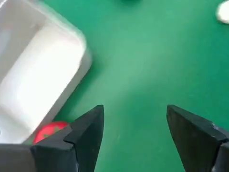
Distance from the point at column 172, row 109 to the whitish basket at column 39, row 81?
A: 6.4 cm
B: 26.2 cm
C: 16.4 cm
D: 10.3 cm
B

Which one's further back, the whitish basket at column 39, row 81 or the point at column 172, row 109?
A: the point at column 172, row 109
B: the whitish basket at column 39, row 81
B

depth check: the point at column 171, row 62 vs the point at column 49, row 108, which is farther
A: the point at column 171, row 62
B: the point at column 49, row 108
A

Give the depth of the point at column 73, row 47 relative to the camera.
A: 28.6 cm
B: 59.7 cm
A

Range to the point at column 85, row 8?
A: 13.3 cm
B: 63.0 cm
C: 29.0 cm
C

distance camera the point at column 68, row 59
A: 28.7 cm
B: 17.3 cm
A

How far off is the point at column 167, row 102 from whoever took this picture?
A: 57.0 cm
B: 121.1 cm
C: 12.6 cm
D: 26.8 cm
D

